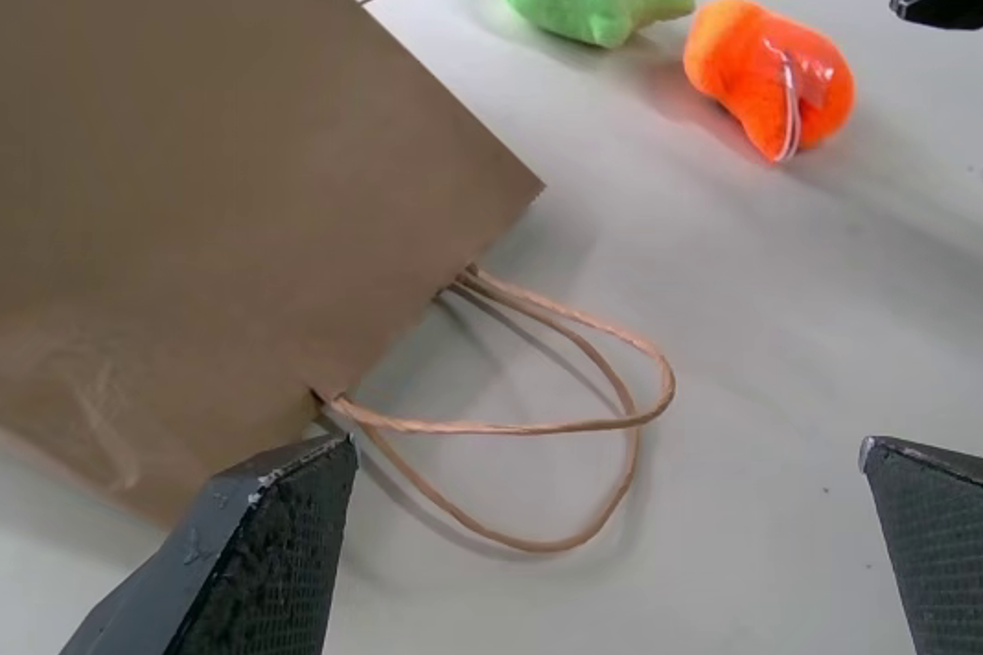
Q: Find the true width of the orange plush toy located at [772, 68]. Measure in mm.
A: 56
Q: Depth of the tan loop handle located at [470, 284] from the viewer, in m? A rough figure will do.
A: 0.26
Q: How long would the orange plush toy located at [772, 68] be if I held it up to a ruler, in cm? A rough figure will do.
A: 9
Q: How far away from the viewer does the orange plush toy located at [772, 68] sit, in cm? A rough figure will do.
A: 35
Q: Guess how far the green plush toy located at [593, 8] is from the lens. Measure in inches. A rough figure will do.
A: 15
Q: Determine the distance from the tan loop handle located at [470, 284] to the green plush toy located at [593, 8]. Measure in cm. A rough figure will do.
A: 20
